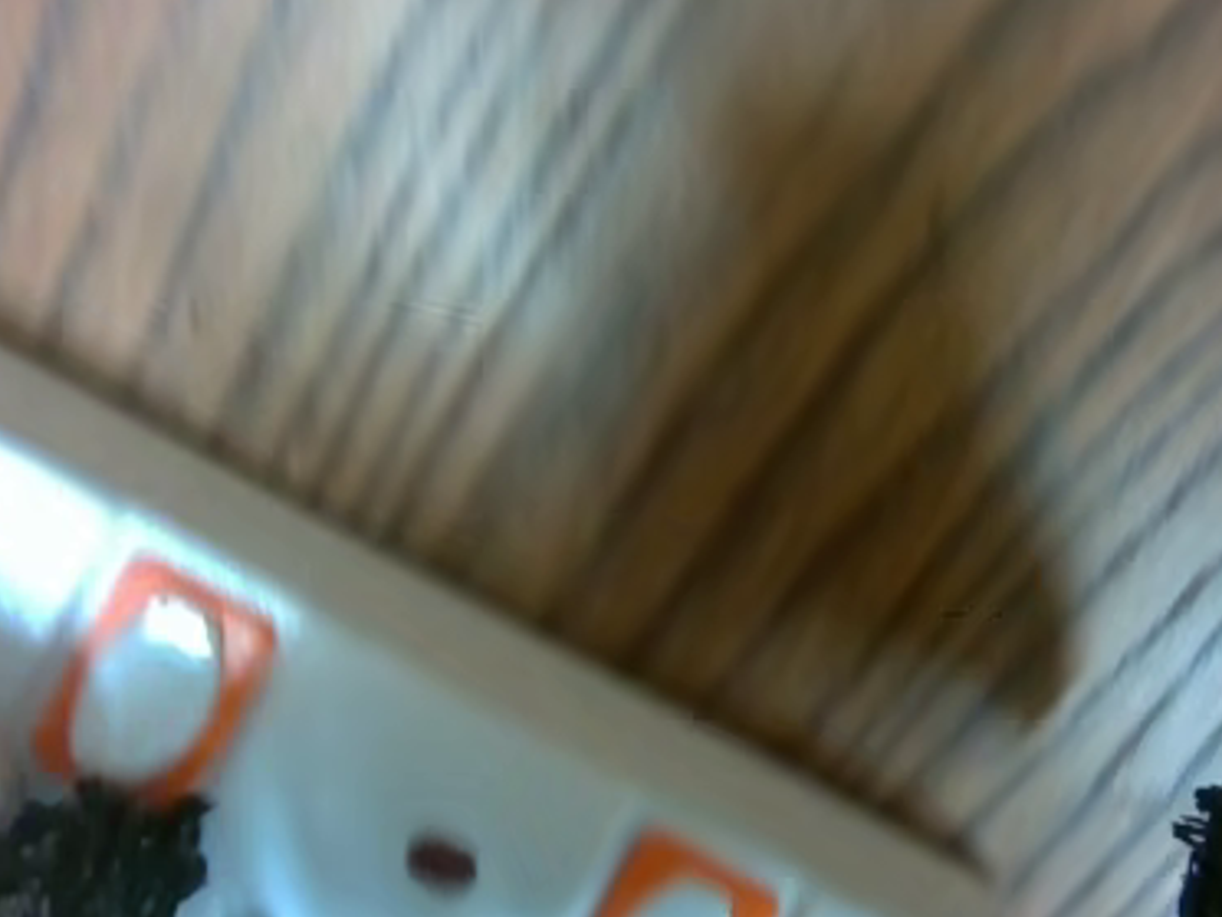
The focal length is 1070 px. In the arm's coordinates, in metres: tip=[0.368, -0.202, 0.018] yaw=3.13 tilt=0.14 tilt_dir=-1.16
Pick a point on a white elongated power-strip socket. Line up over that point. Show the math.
White elongated power-strip socket: at (530, 879)
Where the gripper would land: (687, 810)
Offset right in the image: about -0.015 m
Offset up in the image: about -0.005 m
Image right, in the arm's axes = (cos(yaw), sin(yaw)) = (cos(3.13), sin(3.13)) = (-1.000, 0.012)
Image up, in the arm's axes = (-sin(yaw), cos(yaw)) = (-0.012, -1.000)
Move = offset right * image right + offset up * image up = -0.015 * (-1.000, 0.012) + (-0.005) * (-0.012, -1.000) = (0.015, 0.005) m
New position = tip + move = (0.368, -0.202) + (0.015, 0.005) = (0.383, -0.197) m
Length of the move = sqrt(0.015^2 + 0.005^2) = 0.016 m
Lined up before the move (within 0.02 m)? 0.016 < 0.02, so yes
